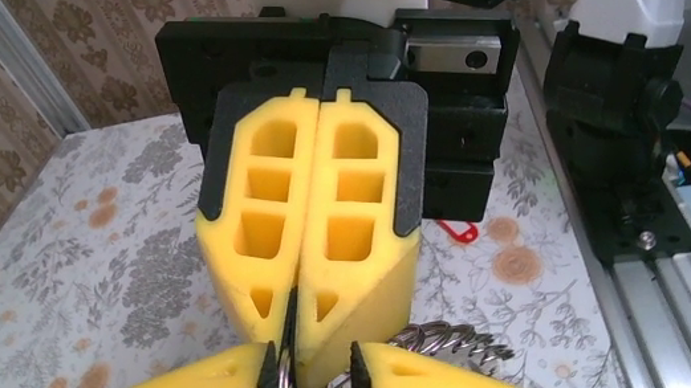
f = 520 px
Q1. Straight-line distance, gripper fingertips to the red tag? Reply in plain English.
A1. Measured from the fingertips, the red tag is 407 mm away.

